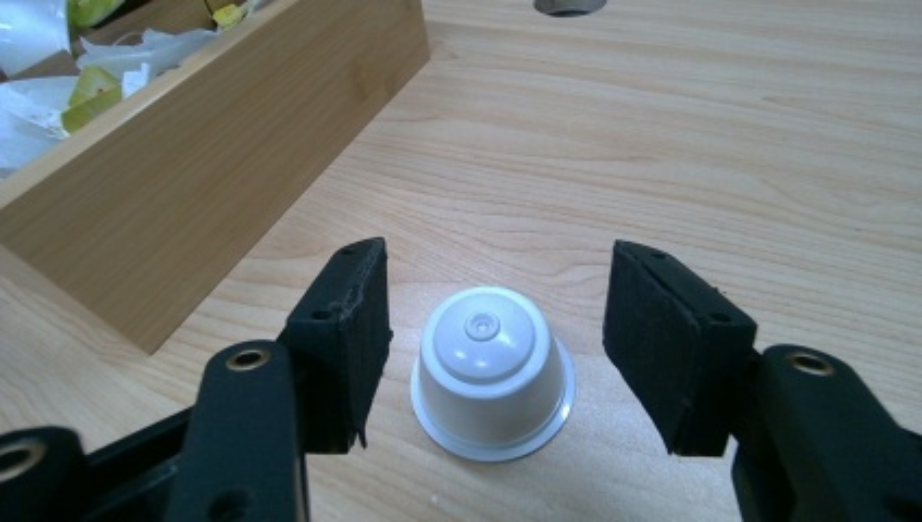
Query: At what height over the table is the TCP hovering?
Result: About 5.4 centimetres.
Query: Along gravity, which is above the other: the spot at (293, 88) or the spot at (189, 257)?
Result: The spot at (293, 88).
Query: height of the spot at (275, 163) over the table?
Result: About 2.4 centimetres.
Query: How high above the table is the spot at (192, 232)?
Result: About 2.8 centimetres.
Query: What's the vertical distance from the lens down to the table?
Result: About 14.6 centimetres.
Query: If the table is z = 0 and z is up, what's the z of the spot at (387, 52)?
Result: About 2.6 centimetres.
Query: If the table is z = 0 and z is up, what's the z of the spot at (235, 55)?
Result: About 7.0 centimetres.
